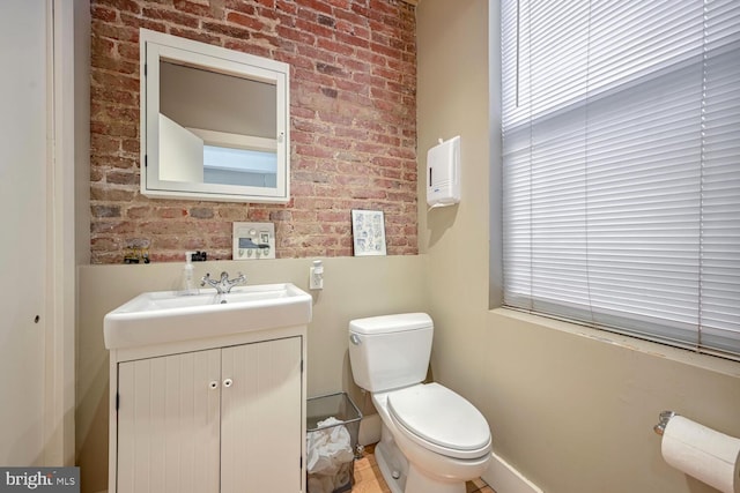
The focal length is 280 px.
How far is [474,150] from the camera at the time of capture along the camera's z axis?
155 centimetres

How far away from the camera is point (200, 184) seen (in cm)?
142

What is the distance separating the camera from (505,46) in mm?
1475

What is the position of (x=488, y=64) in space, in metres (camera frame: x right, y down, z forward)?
(0.61, -0.94, 1.46)

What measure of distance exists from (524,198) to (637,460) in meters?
1.06

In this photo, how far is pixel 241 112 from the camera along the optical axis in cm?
152

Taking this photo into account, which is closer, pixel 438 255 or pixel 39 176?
pixel 39 176

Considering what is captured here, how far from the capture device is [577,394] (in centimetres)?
109

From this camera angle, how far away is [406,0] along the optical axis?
1.96 meters

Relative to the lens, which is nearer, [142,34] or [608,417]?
[608,417]

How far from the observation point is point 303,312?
120 cm

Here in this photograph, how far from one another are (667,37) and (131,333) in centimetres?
202

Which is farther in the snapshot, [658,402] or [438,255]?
[438,255]

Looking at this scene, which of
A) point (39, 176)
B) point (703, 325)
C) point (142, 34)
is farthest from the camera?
point (142, 34)

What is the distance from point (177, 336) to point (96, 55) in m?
1.37

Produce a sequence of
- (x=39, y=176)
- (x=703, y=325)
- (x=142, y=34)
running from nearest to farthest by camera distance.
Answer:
1. (x=703, y=325)
2. (x=39, y=176)
3. (x=142, y=34)

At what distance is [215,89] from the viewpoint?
58.0 inches

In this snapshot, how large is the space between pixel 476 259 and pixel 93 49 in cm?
211

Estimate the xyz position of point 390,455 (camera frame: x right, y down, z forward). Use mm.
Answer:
(112, 1159, 1567)

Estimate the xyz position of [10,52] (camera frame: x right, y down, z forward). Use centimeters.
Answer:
(-125, -68, 98)

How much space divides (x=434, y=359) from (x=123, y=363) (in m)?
1.57

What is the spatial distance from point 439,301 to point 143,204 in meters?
1.71

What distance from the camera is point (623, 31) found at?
1022mm
